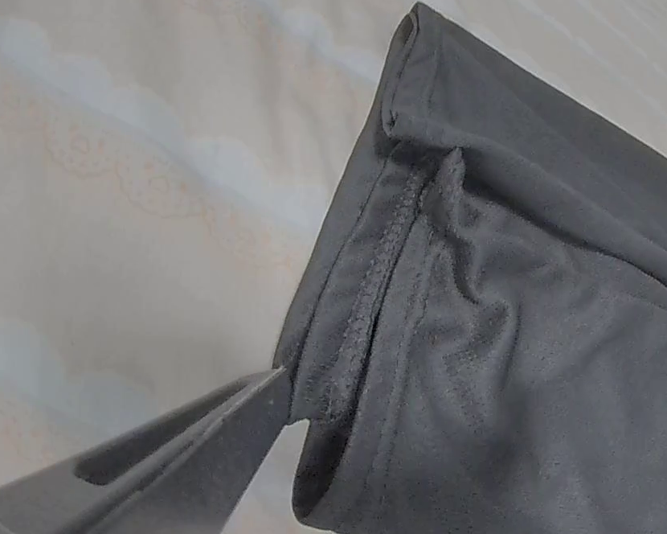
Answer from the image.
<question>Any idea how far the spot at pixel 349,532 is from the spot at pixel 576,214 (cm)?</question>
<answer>15</answer>
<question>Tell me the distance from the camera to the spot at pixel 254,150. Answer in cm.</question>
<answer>14</answer>
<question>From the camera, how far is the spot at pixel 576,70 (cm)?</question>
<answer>23</answer>
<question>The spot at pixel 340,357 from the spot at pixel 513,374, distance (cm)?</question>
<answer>6</answer>
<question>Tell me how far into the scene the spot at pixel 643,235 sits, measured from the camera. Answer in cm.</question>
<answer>17</answer>
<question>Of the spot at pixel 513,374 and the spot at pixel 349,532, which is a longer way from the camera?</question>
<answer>spot at pixel 513,374</answer>
